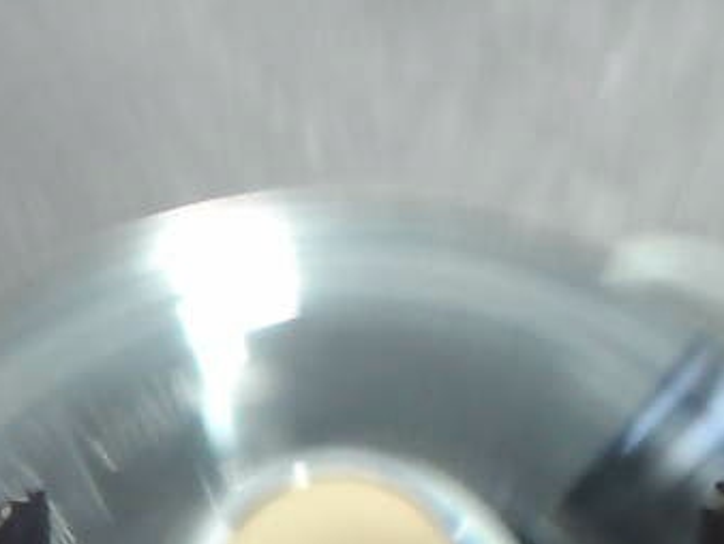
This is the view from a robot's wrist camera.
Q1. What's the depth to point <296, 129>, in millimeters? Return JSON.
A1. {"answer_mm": 481}

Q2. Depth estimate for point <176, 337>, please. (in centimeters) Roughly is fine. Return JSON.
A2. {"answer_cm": 26}

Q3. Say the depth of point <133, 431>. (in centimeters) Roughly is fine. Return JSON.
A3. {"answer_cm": 26}

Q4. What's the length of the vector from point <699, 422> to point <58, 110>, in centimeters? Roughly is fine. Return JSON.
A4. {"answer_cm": 36}

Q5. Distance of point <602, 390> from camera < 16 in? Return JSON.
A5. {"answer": true}

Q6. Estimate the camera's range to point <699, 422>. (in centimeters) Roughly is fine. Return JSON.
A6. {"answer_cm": 24}

